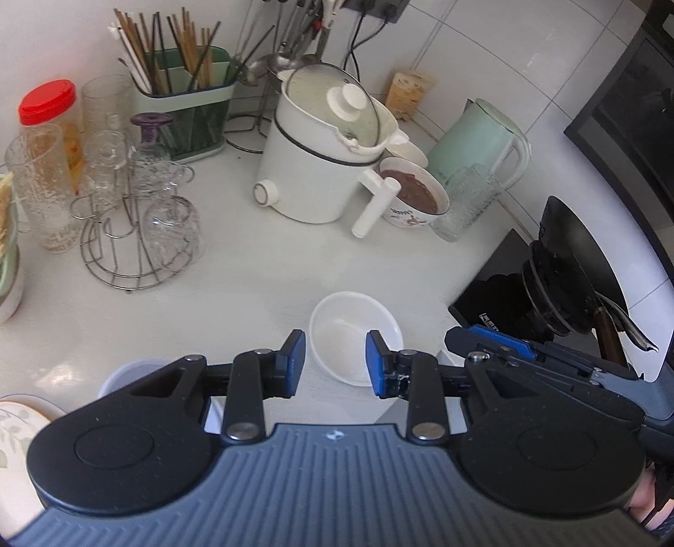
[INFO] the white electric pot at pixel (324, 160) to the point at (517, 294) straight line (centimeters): 49.4
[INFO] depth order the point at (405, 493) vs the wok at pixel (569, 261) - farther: wok at pixel (569, 261)
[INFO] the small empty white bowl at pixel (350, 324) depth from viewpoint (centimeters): 41.1
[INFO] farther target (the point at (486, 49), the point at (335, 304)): point at (486, 49)
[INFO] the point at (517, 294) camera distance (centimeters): 59.4
